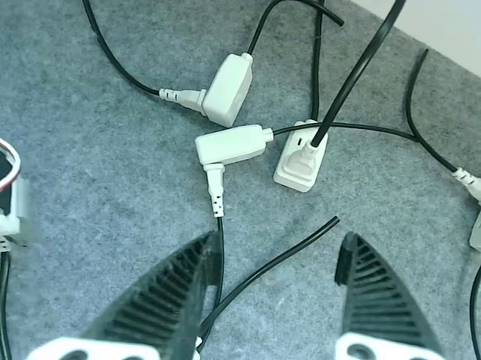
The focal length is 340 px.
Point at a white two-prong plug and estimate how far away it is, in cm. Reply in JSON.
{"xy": [299, 163], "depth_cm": 23.8}
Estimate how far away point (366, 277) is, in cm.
10.1
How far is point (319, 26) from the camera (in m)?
0.308
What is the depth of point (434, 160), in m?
0.289
